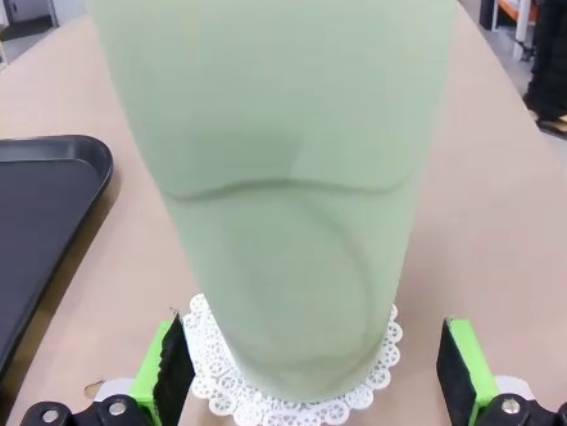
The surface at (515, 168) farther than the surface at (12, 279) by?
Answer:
about 4.0 centimetres
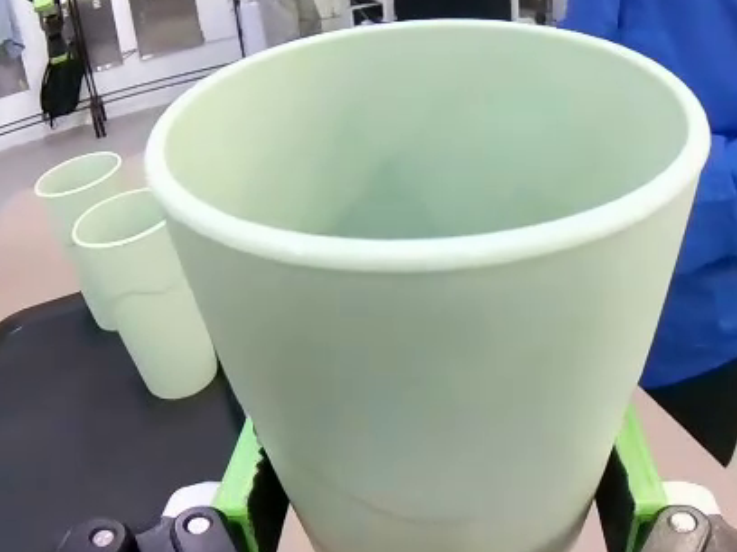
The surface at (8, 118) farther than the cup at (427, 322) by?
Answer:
about 365.4 centimetres
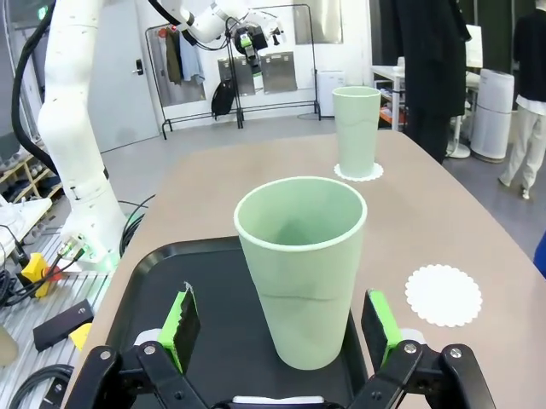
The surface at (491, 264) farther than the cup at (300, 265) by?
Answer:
about 16.3 centimetres
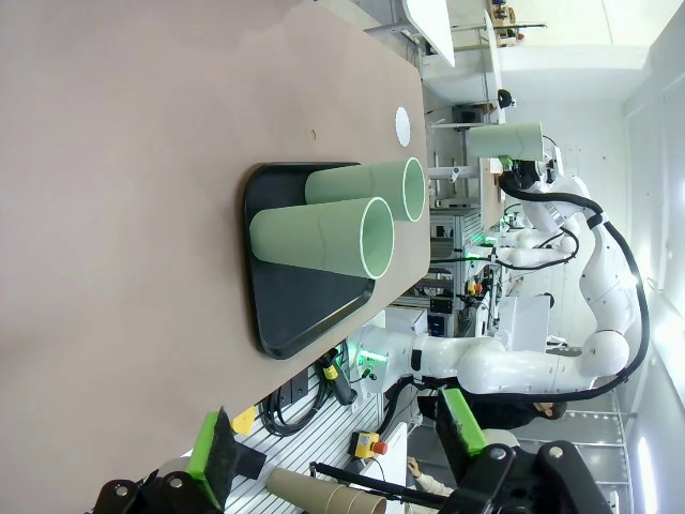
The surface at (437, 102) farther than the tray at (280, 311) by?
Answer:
about 362.9 centimetres
